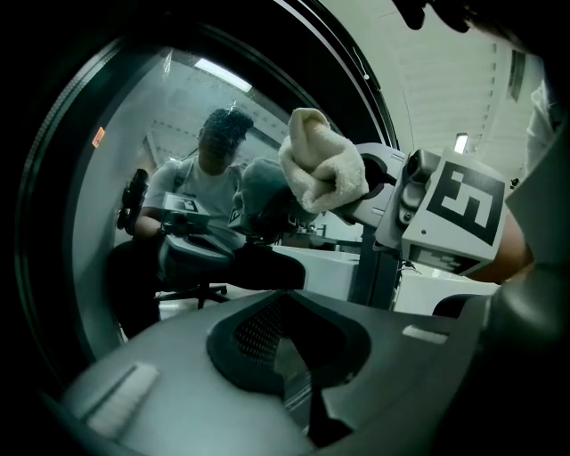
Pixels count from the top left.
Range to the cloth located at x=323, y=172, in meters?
Around 0.092m.
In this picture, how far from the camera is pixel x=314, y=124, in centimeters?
Somewhere near 8.5cm.
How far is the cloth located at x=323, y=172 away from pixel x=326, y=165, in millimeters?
I'd say 6mm.
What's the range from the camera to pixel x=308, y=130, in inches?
The camera is 3.5in from pixel x=308, y=130.
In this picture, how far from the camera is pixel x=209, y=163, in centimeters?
Around 38.9cm.
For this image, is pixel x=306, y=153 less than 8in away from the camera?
yes
